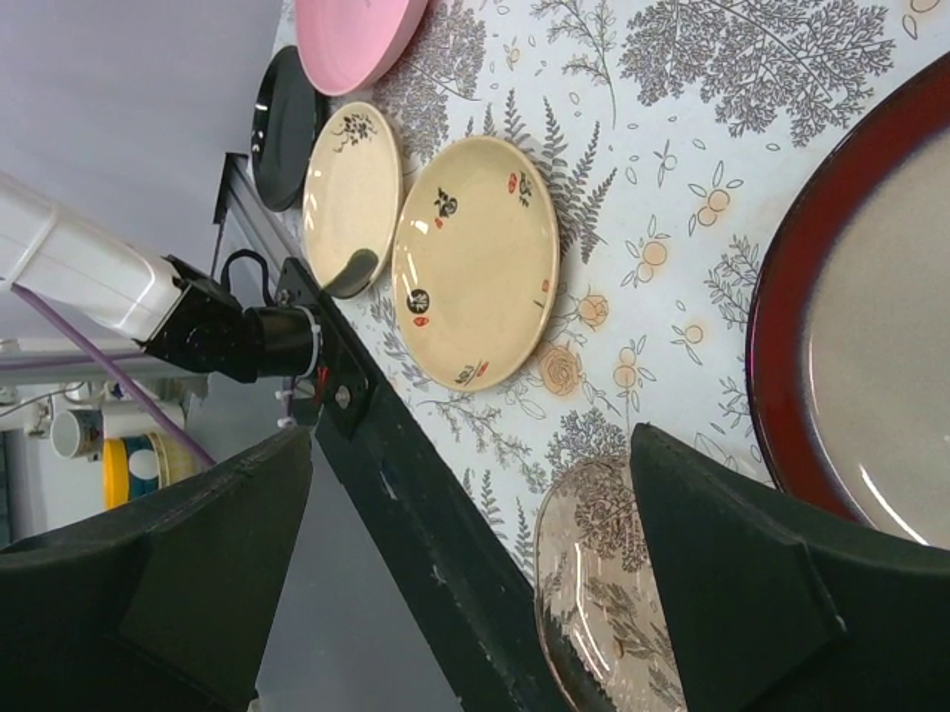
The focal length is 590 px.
1. How far away does the pink plate near (351, 40) sit from the point where this was shot (centimeters)? No need to be exact. Reply in plain English.
Relative to the camera, the pink plate near (351, 40) sits at a depth of 47 centimeters.
2. side-to-side offset of the pink plate near (351, 40) from fingertips
(Unit: centimeters) No need to be exact. Reply in plain English.
Taken left-right from the claw, the pink plate near (351, 40) is located 10 centimeters left.
3. How distant is the cream plate near (477, 260) from the gripper fingertips (centimeters)? No need to be exact. Reply in plain English.
The cream plate near (477, 260) is located 23 centimeters from the end effector's fingertips.
